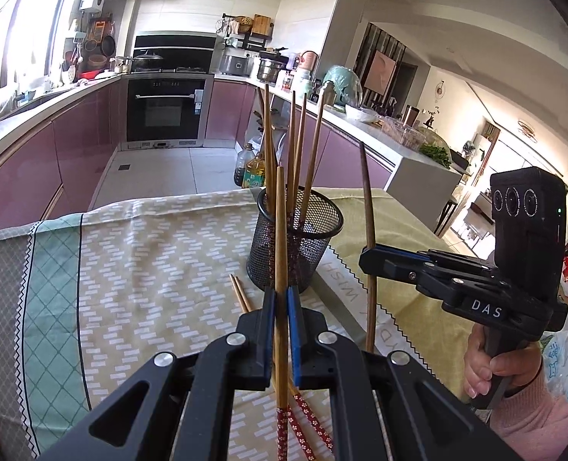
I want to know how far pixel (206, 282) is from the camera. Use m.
0.246m.
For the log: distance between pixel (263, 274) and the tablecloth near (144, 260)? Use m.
0.140m.
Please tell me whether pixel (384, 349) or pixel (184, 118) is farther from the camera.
Pixel (184, 118).
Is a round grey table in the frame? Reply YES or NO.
NO.
